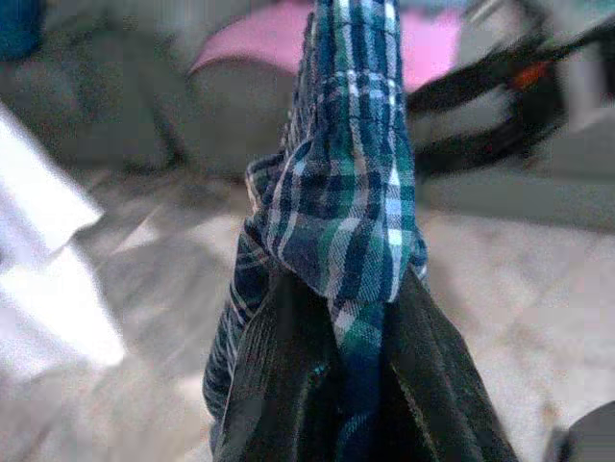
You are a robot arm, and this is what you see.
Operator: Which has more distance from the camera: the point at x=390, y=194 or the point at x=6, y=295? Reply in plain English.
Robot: Between the point at x=6, y=295 and the point at x=390, y=194, the one lying at greater depth is the point at x=6, y=295.
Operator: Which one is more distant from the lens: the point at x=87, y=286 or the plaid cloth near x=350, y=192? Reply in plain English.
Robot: Between the point at x=87, y=286 and the plaid cloth near x=350, y=192, the object deeper in the scene is the point at x=87, y=286.
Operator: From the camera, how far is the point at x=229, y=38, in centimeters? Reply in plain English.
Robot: Measured from the camera, the point at x=229, y=38 is 83.2 cm away.
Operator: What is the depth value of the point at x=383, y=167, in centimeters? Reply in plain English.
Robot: Relative to the camera, the point at x=383, y=167 sits at a depth of 6.8 cm.
